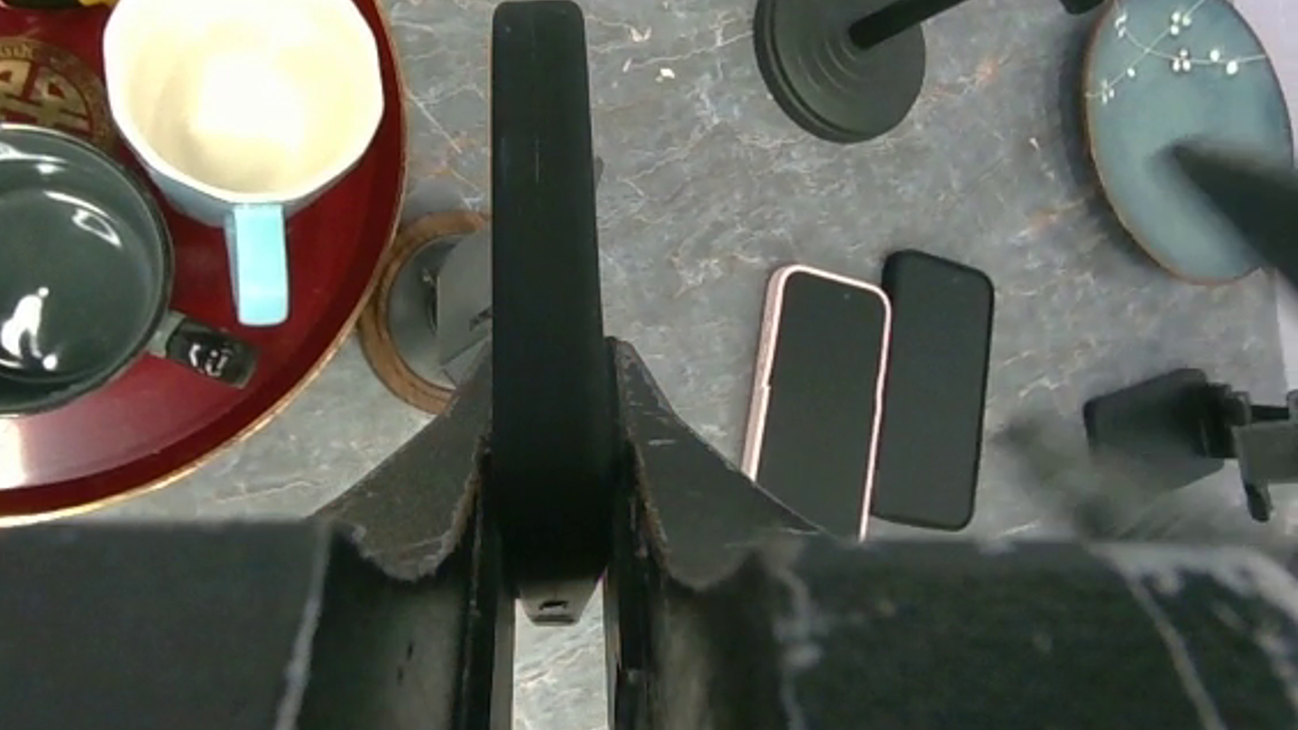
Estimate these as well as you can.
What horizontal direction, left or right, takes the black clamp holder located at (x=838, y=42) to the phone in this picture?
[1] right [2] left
2
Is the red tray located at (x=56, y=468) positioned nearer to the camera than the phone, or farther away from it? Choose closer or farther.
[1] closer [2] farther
2
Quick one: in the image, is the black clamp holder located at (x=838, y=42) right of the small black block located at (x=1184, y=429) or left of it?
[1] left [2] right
1
